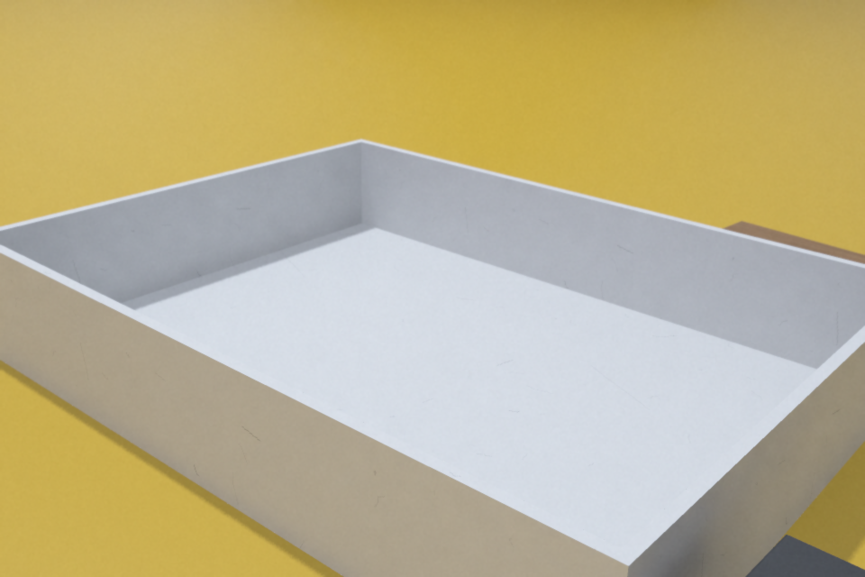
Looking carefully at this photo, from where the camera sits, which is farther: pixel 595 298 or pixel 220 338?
pixel 595 298

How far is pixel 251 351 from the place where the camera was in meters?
0.376

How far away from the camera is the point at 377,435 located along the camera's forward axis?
0.237 metres

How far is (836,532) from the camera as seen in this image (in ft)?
0.930

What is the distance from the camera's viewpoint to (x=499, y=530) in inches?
8.47

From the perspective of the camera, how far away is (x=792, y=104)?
852 mm

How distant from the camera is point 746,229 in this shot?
1.449ft

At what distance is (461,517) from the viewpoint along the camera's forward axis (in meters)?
0.222

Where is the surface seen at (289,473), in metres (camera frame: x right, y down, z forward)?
(-0.039, 0.050, 0.263)

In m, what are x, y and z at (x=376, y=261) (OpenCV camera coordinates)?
(-0.027, -0.013, 0.468)

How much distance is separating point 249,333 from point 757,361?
0.201m

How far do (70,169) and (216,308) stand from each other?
256 mm

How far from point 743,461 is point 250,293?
25.2 centimetres

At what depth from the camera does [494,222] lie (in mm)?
458

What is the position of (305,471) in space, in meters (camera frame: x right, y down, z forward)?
(-0.034, 0.049, 0.258)

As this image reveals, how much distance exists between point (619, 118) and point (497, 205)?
36.3cm

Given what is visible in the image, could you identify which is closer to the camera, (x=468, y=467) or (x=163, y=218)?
(x=468, y=467)

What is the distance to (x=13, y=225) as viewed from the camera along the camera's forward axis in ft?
1.214

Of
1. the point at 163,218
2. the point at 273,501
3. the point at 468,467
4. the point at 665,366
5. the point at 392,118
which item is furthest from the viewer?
the point at 392,118

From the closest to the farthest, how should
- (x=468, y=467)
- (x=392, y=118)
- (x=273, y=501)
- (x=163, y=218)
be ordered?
(x=273, y=501) → (x=468, y=467) → (x=163, y=218) → (x=392, y=118)

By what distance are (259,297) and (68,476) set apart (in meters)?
0.141

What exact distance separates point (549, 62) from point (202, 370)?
0.809 meters
